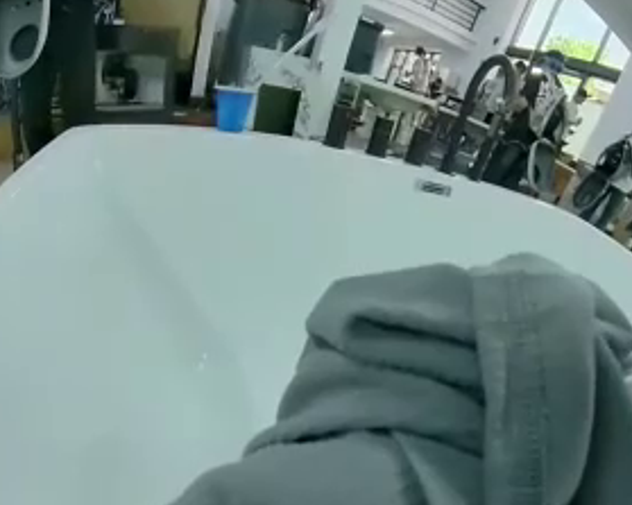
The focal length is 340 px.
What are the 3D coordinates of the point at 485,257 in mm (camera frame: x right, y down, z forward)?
(476, -7, 912)

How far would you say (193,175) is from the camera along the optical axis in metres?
0.637

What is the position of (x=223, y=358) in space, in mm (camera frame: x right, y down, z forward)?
(-202, 214, 714)

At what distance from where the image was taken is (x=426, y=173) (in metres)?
0.798

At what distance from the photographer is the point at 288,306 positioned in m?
0.770

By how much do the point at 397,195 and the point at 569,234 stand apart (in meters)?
0.693

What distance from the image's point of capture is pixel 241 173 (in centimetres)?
66.4

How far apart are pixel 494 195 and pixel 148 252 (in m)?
0.827

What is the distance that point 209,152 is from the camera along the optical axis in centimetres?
63.8

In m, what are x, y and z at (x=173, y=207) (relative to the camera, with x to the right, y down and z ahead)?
(-0.251, -0.086, 0.636)

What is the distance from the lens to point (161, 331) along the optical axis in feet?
2.055

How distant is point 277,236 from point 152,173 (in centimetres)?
25.4

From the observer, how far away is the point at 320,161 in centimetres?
70.9

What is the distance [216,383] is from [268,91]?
206.2 centimetres

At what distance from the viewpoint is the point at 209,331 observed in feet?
2.317

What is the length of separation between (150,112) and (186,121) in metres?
0.348

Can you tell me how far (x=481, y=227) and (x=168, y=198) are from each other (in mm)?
740

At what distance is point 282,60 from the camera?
87.63 inches
